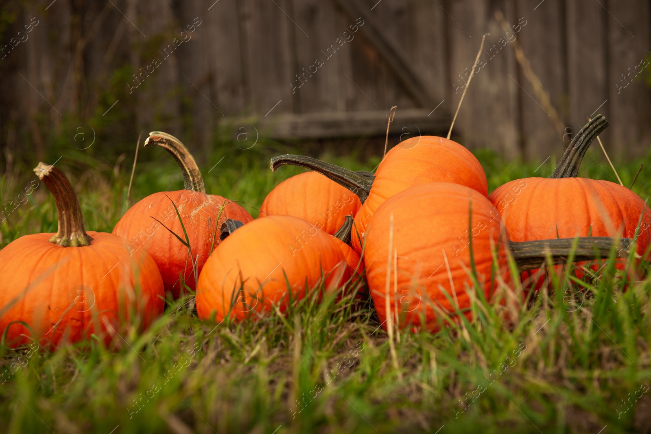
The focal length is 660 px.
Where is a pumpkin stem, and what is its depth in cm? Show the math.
Position in the image: (564, 249)
Endpoints: (512, 254), (631, 243)
Size in pixels = √((631 - 512)² + (254 - 243)²) = 120 px
True size ≈ 14.5 cm
Depth = focal length · true size / size in pixels = 660 · 14.5 / 120 = 79.8 cm
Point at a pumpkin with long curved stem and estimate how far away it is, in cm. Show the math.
Position in the image: (448, 254)
Endpoints: (364, 260), (625, 243)
Size in pixels = √((625 - 364)² + (260 - 243)²) = 262 px
True size ≈ 32.1 cm
Depth = focal length · true size / size in pixels = 660 · 32.1 / 262 = 80.9 cm
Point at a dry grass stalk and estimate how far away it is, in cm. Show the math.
Position in the image: (389, 302)
Endpoints: (392, 213), (398, 378)
Size in pixels = √((398 - 392)² + (378 - 213)²) = 165 px
True size ≈ 18.9 cm
Depth = focal length · true size / size in pixels = 660 · 18.9 / 165 = 75.6 cm
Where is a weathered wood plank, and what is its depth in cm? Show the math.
Position in the image: (347, 124)
Endpoints: (226, 120), (448, 120)
Size in pixels = 448 - 226 = 222 px
True size ≈ 80.6 cm
Depth = focal length · true size / size in pixels = 660 · 80.6 / 222 = 239.6 cm
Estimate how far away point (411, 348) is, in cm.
74.3
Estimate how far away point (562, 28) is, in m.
2.265
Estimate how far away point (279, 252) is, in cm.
83.0
